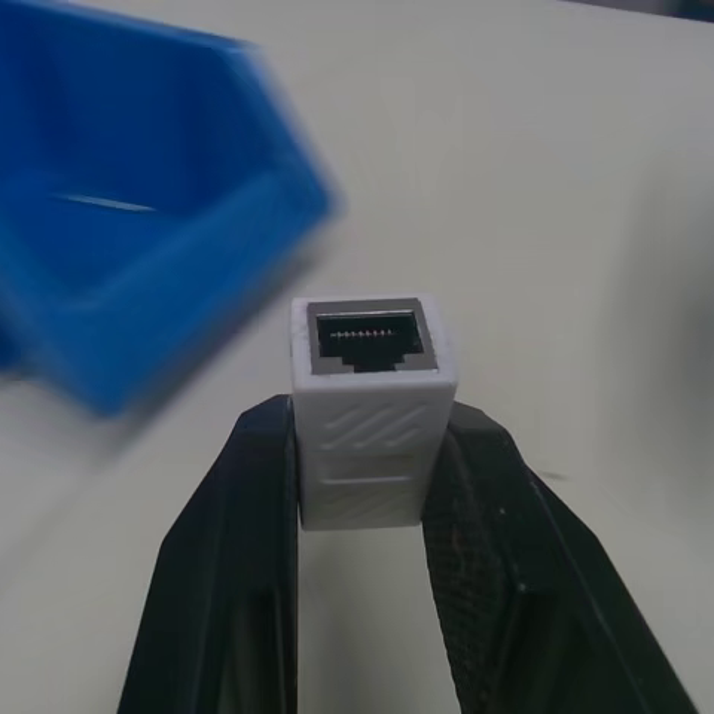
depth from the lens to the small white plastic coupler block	7.8 centimeters
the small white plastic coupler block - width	2.0 centimeters
